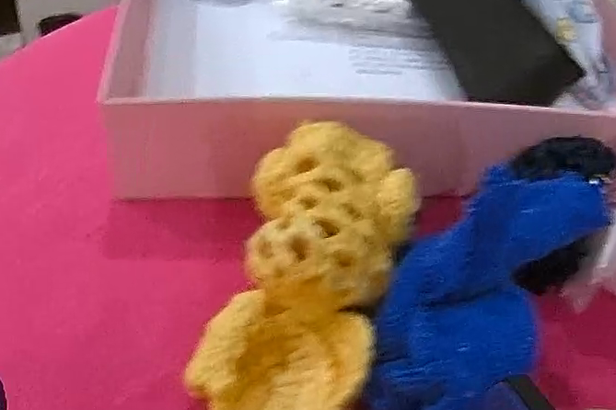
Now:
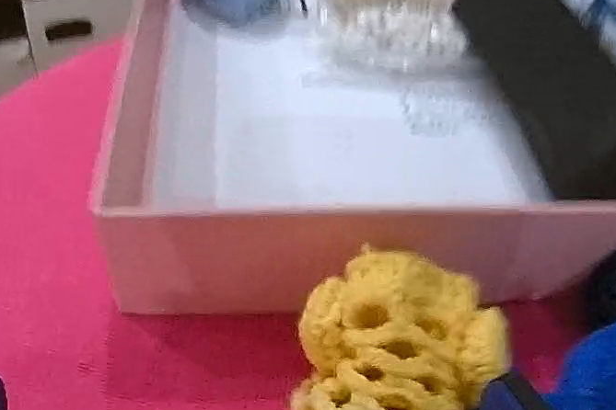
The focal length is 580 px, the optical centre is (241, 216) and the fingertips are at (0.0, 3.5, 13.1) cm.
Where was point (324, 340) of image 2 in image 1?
[271, 188]
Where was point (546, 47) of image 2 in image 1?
[473, 0]
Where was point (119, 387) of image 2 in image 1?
[115, 251]
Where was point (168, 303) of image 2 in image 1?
[157, 185]
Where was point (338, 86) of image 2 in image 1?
[298, 40]
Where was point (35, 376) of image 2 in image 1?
[43, 250]
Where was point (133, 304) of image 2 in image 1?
[127, 187]
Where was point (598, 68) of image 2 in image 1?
[517, 15]
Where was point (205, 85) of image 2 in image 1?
[187, 38]
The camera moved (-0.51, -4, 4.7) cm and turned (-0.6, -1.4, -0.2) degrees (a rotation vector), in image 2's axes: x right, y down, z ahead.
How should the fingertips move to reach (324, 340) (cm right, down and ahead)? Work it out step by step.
Same point in image 1: (271, 188)
Lens distortion: small
Corrected for the turn = (271, 188) rotated by (0.6, 1.4, 0.2) degrees = (285, 182)
Disparity in y = 182 - 340 = -158 px
Pixels from centre = 182 - 216 = -34 px
Depth = (focal length * move down - pixels from centre * move ahead) / disparity = (580 * (-4) - (-34) * 4.7) / (-158) = (-2320 - (-159.8)) / (-158) = -2160.2 / (-158) = 13.7 cm
Right of the camera = (x - centre x) * depth / focal length = (324 - 241) * 13.7 / 580 = 2.0 cm
Down from the camera = (y - centre y) * depth / focal length = (340 - 216) * 13.7 / 580 = 2.9 cm
Offset = (right, down, depth) - fingertips = (2.0, 2.9, 13.7) - (0.0, 3.5, 13.1) = (2.0, -0.6, 0.6) cm
Would the fingertips close on that exact spot? maybe
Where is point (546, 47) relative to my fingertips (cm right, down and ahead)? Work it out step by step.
Same point in image 1: (473, 0)
Lens distortion: too large to triangulate
Depth ~ 20.4 cm
Right of the camera ~ 12.3 cm
Down from the camera ~ -6.8 cm
Offset = (right, down, depth) - fingertips = (12.3, -6.8, 20.4) - (0.0, 3.5, 13.1) = (12.3, -10.3, 7.3) cm
Would the fingertips close on that exact spot? no
